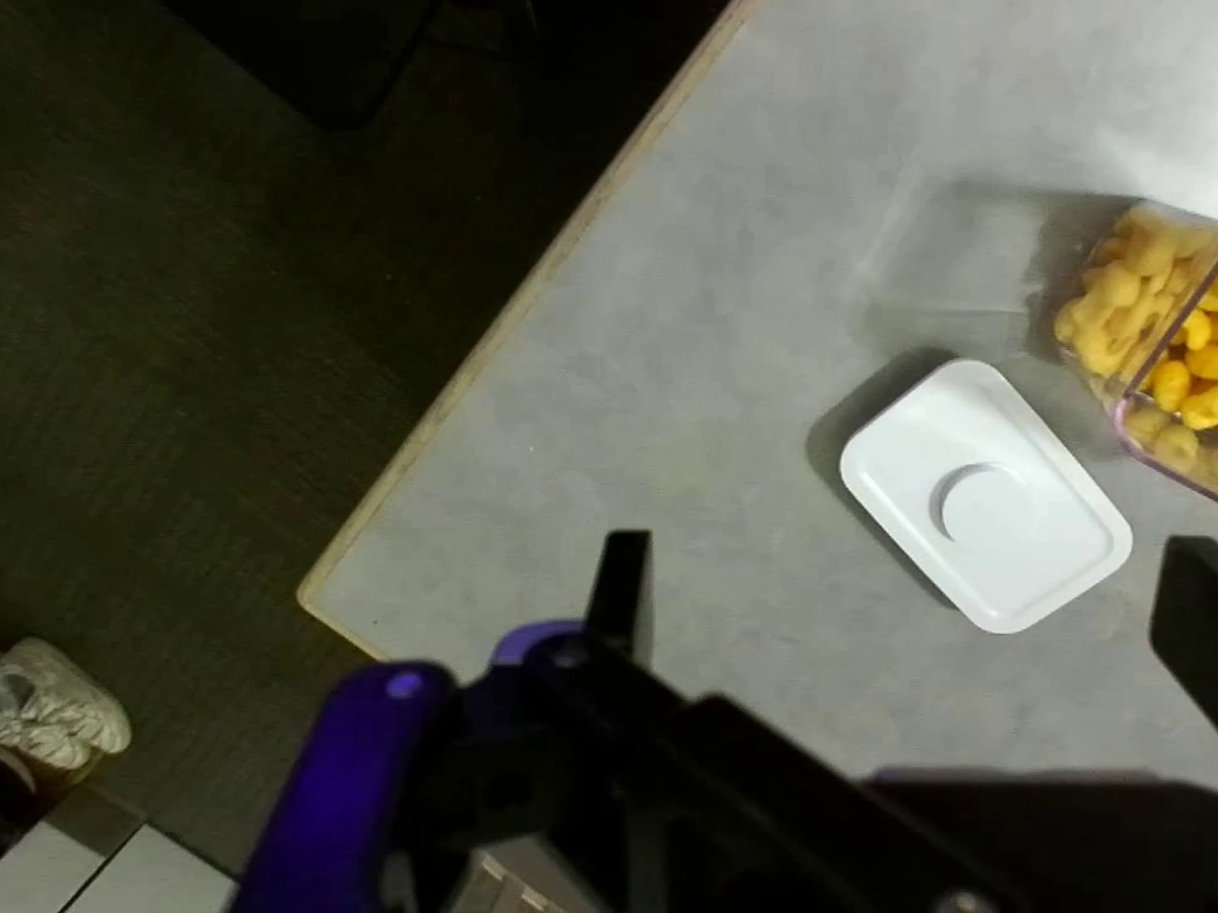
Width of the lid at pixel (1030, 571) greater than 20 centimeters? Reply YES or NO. NO
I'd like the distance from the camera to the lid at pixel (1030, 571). ~0.537 meters
